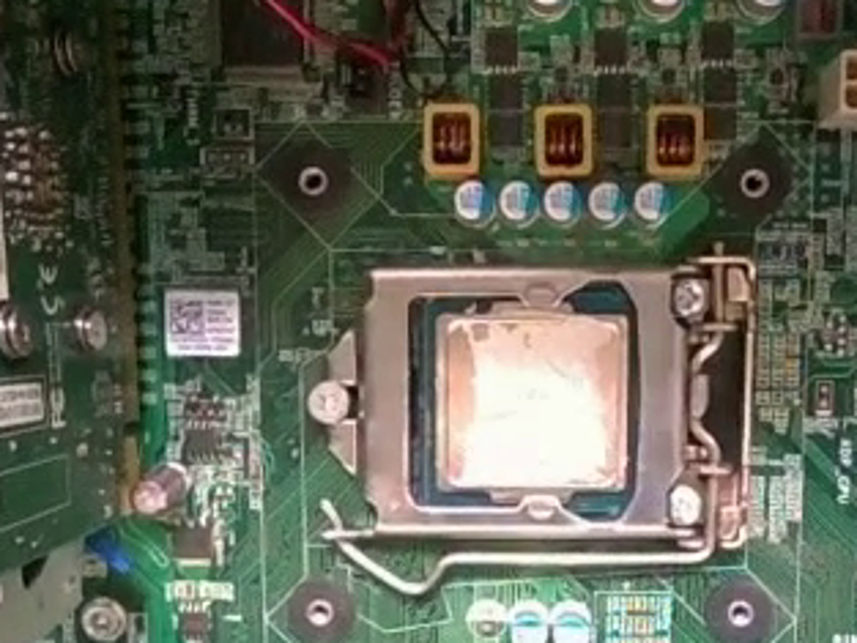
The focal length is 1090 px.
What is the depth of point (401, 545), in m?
0.19
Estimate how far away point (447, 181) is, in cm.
18.4
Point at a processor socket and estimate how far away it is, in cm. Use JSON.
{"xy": [559, 411], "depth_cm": 18.5}
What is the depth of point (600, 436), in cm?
18.6
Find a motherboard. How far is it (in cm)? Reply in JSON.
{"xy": [406, 253], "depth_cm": 18.6}
